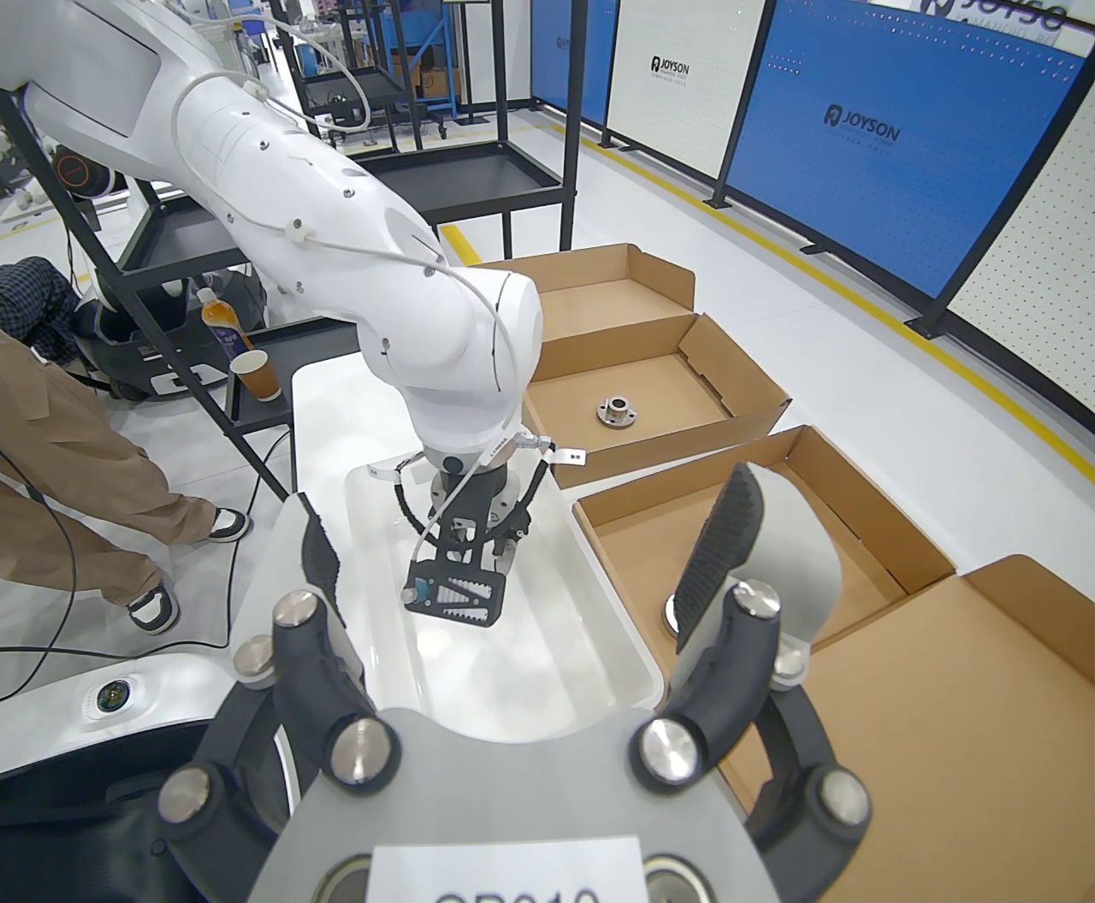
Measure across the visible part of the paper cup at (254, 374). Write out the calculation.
True size ≈ 10.9 cm
Endpoints: (245, 352), (265, 401)
Size in the image = √((265 - 245)² + (401 - 352)²) = 53 px
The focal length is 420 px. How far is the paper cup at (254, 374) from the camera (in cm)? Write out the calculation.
Depth = focal length · true size / size in the image = 420 · 10.9 / 53 = 86.4 cm
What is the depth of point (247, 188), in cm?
22.9
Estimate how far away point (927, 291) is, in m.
1.677
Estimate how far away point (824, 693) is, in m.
0.299
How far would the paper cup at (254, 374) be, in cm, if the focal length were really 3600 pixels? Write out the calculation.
Depth = focal length · true size / size in the image = 3600 · 10.9 / 53 = 740.4 cm
